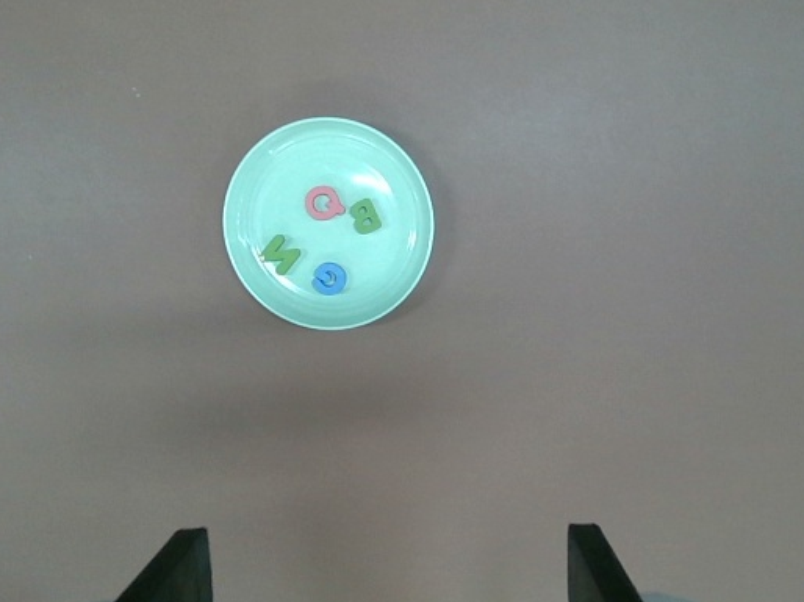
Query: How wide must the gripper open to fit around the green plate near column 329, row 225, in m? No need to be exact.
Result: 0.20 meters
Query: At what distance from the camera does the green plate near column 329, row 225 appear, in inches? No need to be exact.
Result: 23 inches
